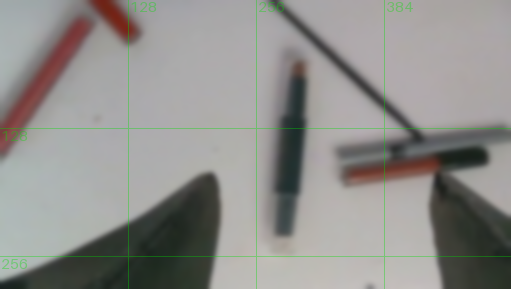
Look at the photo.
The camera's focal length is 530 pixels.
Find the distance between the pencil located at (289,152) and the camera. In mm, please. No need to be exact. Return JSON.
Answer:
{"estimate_mm": 329}
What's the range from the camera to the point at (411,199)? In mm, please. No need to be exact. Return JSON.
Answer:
{"estimate_mm": 350}
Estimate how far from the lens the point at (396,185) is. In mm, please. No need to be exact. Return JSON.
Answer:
{"estimate_mm": 349}
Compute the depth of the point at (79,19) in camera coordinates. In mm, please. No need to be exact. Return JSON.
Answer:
{"estimate_mm": 321}
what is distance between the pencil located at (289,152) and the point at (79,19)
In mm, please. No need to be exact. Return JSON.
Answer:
{"estimate_mm": 147}
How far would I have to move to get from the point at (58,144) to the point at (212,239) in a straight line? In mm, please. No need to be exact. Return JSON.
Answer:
{"estimate_mm": 214}
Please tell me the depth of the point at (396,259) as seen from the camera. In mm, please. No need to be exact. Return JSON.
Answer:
{"estimate_mm": 349}
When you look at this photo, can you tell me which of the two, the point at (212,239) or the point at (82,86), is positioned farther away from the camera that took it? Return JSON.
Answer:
{"estimate": "point at (82,86)"}
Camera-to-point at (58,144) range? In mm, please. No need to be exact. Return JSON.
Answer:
{"estimate_mm": 329}
